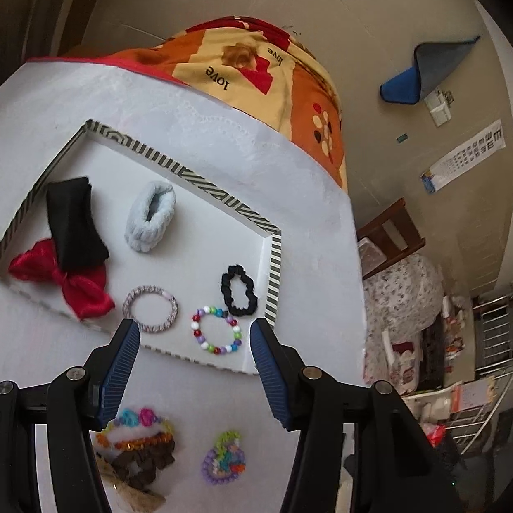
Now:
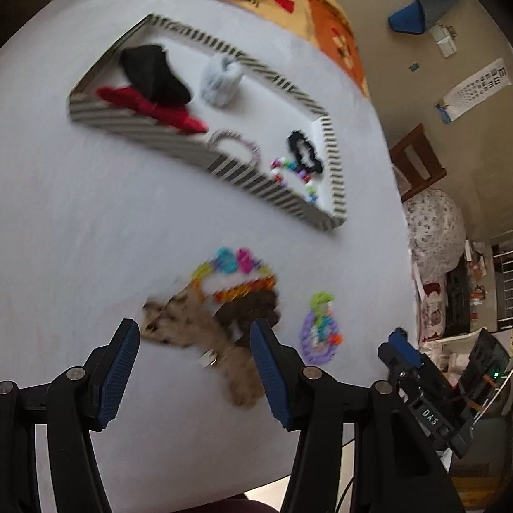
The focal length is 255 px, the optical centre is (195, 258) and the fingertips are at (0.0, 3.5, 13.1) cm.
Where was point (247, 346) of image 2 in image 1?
[135, 486]
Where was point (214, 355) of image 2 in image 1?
[114, 485]
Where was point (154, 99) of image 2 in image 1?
[65, 269]
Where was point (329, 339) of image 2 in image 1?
[231, 468]
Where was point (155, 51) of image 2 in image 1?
[76, 191]
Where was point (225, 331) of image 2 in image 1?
[120, 473]
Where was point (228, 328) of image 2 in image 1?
[125, 469]
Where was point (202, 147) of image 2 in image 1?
[112, 318]
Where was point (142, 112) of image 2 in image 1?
[55, 281]
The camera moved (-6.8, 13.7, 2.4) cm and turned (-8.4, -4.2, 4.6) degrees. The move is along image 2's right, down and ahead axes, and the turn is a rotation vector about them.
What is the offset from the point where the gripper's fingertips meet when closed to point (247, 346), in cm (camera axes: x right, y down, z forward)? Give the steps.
In image 1: (135, 486)
Lens distortion: too large to triangulate
Estimated depth ≈ 19.5 cm
Right of the camera ≈ 4.2 cm
Down from the camera ≈ 7.1 cm
From the fingertips = (right, down, depth) - fingertips = (4.2, 7.1, 19.5) - (0.0, 3.5, 13.1) = (4.2, 3.6, 6.4) cm
Is that point where the fingertips would close? no
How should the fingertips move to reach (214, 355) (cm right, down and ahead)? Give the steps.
In image 1: (114, 485)
Lens distortion: too large to triangulate
Estimated depth ≈ 20.4 cm
Right of the camera ≈ 1.6 cm
Down from the camera ≈ 8.2 cm
From the fingertips = (right, down, depth) - fingertips = (1.6, 8.2, 20.4) - (0.0, 3.5, 13.1) = (1.6, 4.7, 7.3) cm
Is that point where the fingertips would close? no
